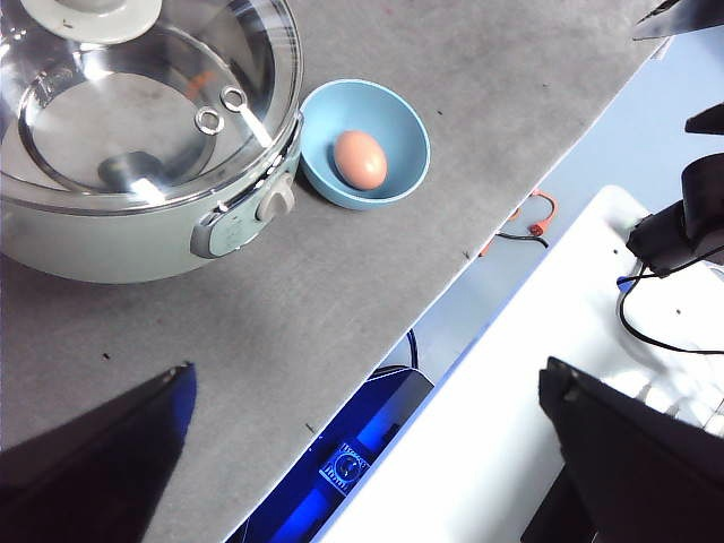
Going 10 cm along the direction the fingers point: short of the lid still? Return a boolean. True
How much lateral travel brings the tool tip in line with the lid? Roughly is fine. 16 cm left.
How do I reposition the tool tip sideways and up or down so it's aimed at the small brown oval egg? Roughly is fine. 1 cm left and 1 cm up.
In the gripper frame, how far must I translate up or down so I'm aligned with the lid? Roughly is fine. 4 cm up.
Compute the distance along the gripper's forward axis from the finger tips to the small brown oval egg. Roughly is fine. 36 cm.
